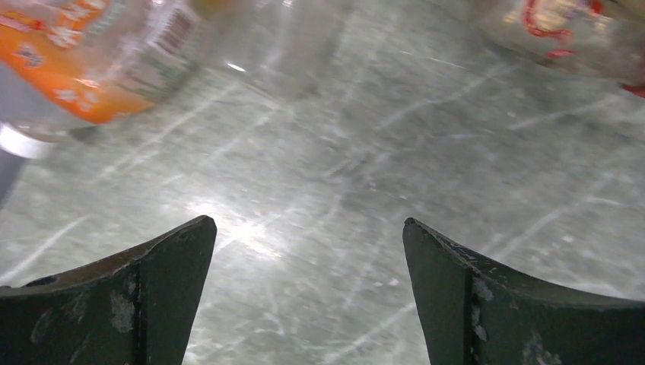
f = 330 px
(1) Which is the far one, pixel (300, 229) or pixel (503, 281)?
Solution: Pixel (300, 229)
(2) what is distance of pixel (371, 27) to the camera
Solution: 251 mm
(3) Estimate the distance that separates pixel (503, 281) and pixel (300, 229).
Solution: 204 mm
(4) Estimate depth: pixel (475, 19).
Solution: 225 mm
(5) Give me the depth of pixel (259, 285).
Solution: 278 mm
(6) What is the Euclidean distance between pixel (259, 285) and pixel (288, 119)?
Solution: 141 mm
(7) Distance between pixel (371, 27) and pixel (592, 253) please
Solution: 253 mm
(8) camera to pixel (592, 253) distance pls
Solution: 262 mm
